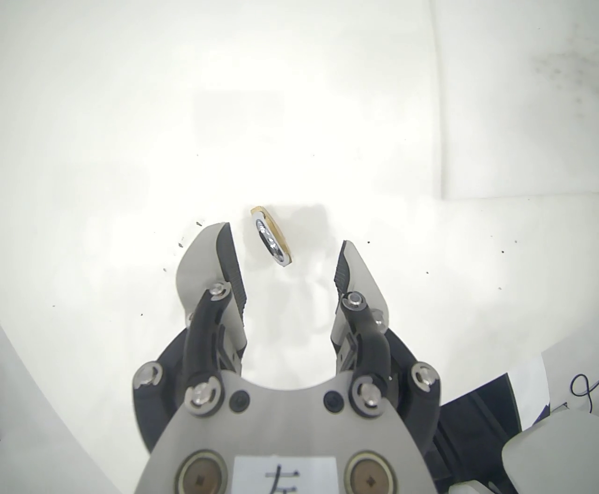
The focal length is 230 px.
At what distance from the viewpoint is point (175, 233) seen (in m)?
0.184

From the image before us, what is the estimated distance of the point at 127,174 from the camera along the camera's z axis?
17.6 centimetres

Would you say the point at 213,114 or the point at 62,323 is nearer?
the point at 213,114

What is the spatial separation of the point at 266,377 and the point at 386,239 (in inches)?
6.48

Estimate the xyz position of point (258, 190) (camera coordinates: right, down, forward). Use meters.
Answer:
(-0.026, -0.045, 0.180)

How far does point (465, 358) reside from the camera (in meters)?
0.205

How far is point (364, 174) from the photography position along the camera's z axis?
0.587 feet

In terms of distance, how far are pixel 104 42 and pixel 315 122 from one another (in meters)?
0.183

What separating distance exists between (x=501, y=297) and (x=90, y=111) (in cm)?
39.2

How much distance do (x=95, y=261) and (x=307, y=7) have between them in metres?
0.270

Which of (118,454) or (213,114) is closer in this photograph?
(213,114)

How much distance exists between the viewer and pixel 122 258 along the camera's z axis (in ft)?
0.611

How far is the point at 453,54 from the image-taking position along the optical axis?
165 millimetres

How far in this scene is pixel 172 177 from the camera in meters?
0.177

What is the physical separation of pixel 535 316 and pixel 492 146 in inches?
6.65

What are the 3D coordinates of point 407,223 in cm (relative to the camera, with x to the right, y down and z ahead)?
(9.7, -2.0, 18.5)

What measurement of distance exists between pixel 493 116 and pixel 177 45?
0.856 ft

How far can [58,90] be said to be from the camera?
165 mm

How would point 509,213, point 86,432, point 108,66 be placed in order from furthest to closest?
point 86,432, point 509,213, point 108,66

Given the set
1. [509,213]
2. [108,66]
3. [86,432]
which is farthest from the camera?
[86,432]

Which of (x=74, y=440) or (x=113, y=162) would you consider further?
(x=74, y=440)

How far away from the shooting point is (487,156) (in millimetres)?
177

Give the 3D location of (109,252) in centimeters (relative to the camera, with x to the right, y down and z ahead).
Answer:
(-15.6, 0.5, 18.5)
